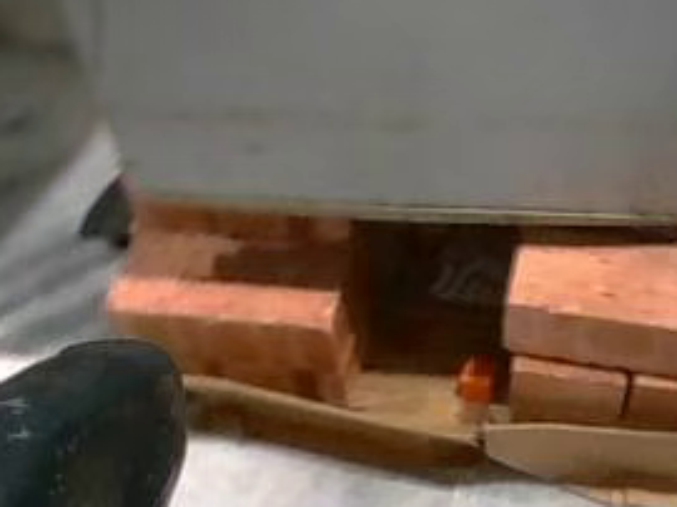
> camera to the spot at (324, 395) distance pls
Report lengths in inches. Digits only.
36.5
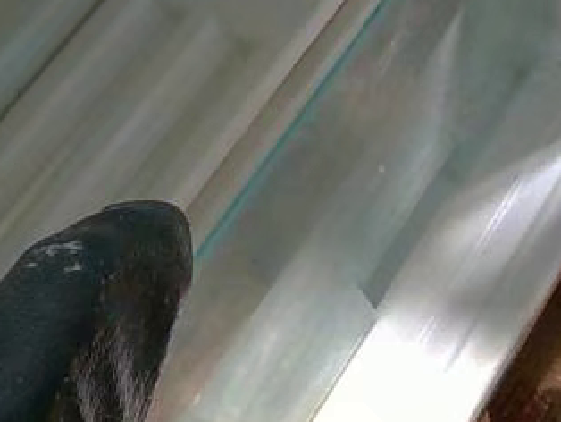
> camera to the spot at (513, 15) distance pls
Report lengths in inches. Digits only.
16.9
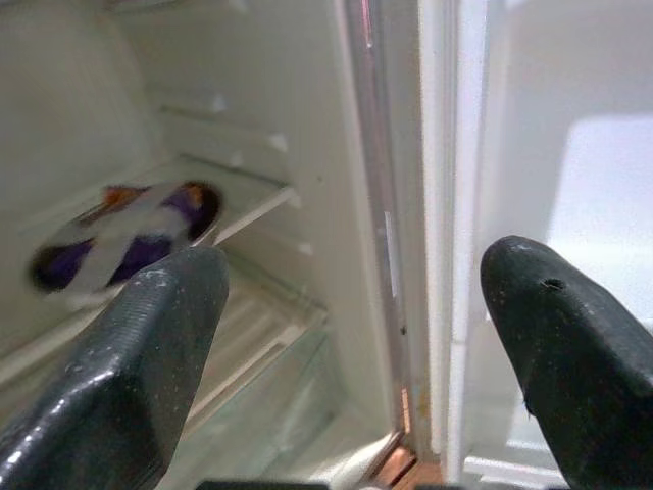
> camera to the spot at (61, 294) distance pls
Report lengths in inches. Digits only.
12.4
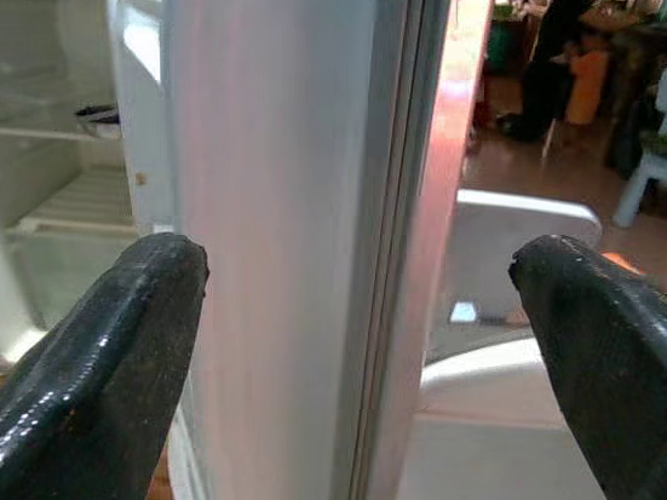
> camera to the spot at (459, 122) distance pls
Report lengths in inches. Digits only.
6.5
